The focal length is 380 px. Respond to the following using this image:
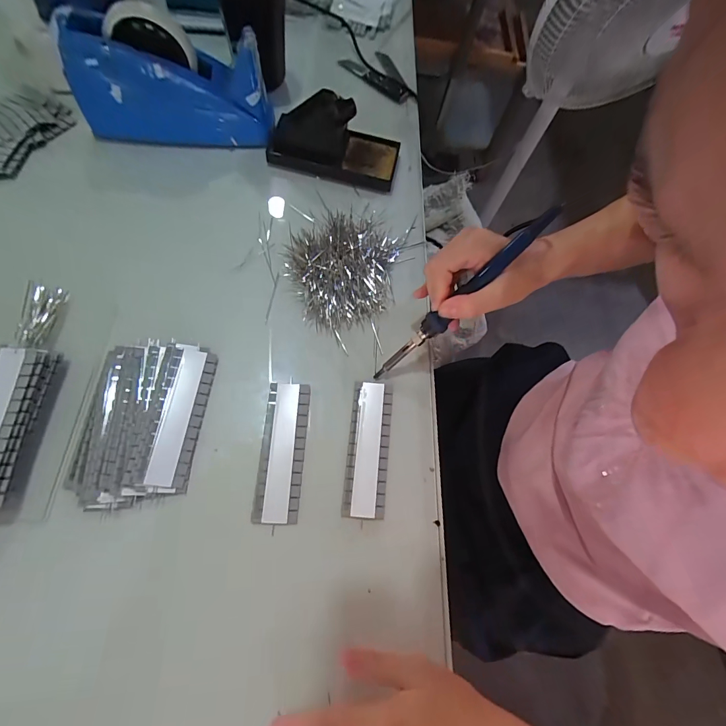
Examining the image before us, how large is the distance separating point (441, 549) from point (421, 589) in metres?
0.04

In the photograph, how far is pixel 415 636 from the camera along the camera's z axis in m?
0.31

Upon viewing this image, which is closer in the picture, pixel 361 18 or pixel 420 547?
pixel 420 547

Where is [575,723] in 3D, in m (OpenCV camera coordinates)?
(0.546, 0.927, 0.986)

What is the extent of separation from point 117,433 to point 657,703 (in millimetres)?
1424

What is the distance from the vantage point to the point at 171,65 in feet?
1.34

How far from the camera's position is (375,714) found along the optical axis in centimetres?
25.9

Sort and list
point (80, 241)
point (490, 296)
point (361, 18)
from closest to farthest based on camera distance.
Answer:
point (490, 296), point (80, 241), point (361, 18)

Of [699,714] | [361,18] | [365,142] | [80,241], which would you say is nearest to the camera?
[80,241]

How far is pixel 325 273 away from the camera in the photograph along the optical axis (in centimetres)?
42.3

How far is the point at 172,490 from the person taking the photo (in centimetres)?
32.8

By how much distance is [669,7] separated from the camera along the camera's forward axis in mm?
561

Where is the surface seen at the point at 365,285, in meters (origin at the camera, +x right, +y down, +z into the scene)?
(0.003, -0.087, 0.431)

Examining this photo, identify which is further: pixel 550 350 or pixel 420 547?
pixel 550 350

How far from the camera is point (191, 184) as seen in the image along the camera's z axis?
466 mm

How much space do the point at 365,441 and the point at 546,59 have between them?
0.69 m

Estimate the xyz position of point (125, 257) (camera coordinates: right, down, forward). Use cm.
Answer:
(-28.1, -12.4, 45.2)

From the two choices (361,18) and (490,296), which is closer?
(490,296)

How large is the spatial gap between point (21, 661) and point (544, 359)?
2.003 feet

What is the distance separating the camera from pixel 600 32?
22.11 inches

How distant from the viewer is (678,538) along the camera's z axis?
24.6cm

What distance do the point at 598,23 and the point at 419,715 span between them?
33.11 inches

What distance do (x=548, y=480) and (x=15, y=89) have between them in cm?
77.2
